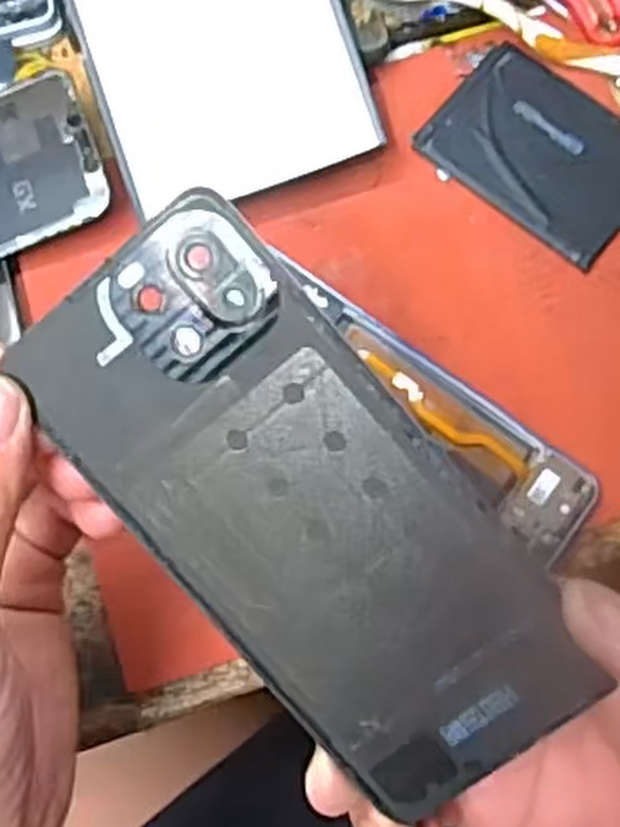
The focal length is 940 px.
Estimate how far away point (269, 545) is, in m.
0.224
